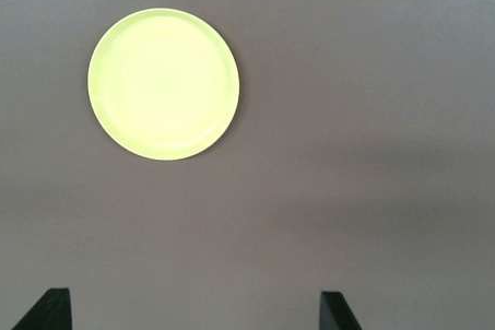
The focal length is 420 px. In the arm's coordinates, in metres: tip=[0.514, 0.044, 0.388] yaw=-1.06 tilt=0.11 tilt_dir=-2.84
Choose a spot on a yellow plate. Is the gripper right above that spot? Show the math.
Yellow plate: at (165, 83)
Spot straight below the gripper: (223, 127)
Gap right in the image ≈ -0.071 m
Gap up in the image ≈ 0.055 m
Image right, in the arm's axes = (cos(yaw), sin(yaw)) = (cos(-1.06), sin(-1.06)) = (0.489, -0.872)
Image up, in the arm's axes = (-sin(yaw), cos(yaw)) = (0.872, 0.489)
Move = gap right × image right + gap up × image up = -0.071 × (0.489, -0.872) + 0.055 × (0.872, 0.489) = (0.013, 0.089) m
New position = tip + move = (0.514, 0.044) + (0.013, 0.089) = (0.527, 0.133) m
Length of the move = √(0.013² + 0.089²) = 0.090 m
Lined up (within 0.02 m)? 0.090 ≥ 0.02, so no
